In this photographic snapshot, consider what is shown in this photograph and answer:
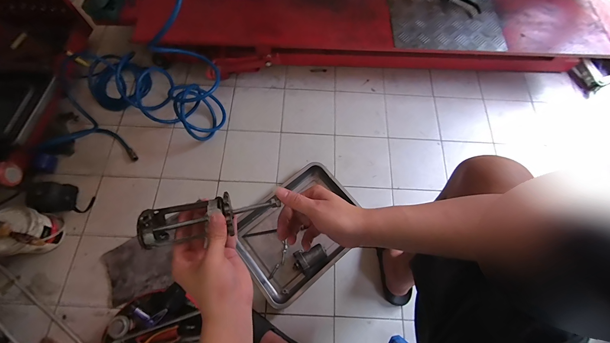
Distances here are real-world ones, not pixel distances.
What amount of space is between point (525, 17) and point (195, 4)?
4.061 ft

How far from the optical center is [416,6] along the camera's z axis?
0.968m

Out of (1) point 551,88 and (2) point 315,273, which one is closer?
(2) point 315,273

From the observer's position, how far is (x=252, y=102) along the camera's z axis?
1.053 metres

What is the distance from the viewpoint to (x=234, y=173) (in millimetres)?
921

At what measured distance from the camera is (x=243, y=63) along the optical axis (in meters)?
0.940

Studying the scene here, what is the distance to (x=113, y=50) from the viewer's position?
107.7 cm

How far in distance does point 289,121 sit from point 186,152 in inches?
15.11

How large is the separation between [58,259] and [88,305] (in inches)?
6.97

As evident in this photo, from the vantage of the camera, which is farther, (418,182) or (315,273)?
(418,182)

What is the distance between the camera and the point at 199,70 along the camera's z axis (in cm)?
107.2

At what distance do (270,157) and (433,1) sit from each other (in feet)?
2.771

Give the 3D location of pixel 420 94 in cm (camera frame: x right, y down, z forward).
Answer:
(45.5, -30.6, 105.0)

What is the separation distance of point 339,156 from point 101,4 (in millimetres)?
970

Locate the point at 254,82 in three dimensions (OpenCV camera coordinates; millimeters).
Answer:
(-200, -352, 1054)

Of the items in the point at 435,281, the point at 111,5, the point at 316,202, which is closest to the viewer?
the point at 316,202

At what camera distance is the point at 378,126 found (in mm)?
986

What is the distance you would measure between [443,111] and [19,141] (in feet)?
4.601

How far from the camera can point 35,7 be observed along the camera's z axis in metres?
0.985

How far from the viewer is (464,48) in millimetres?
899

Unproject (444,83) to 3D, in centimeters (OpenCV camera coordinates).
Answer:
(55.5, -35.0, 105.3)

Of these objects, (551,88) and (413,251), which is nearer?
(413,251)

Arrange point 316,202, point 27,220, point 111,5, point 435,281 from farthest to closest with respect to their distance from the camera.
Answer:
1. point 111,5
2. point 27,220
3. point 435,281
4. point 316,202
